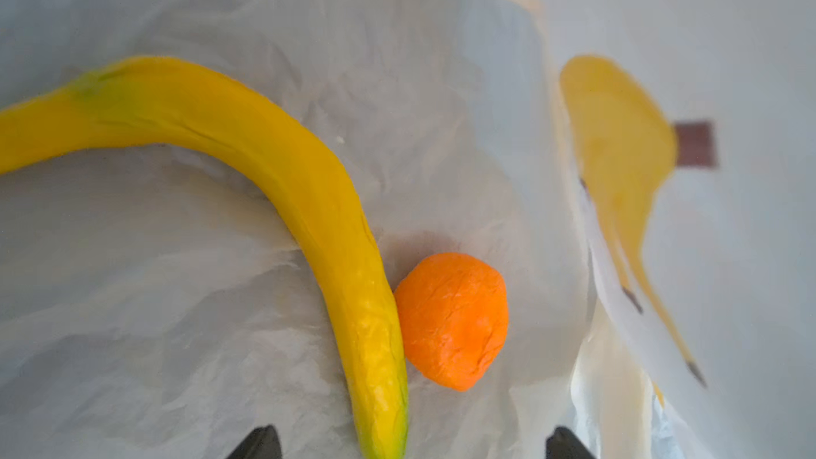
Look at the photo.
[request] Should I advise someone starting from the small round orange fruit at (453, 302) to search to the right in the image for the long banana?
[reply] no
[request] Is the small round orange fruit at (453, 302) the wrong answer to 'which is more to the left in this image, the small round orange fruit at (453, 302) or the long banana?'
[reply] yes
[request] If the photo were rotated 90 degrees clockwise, which would be further left: the small round orange fruit at (453, 302) or the long banana?
[reply] the small round orange fruit
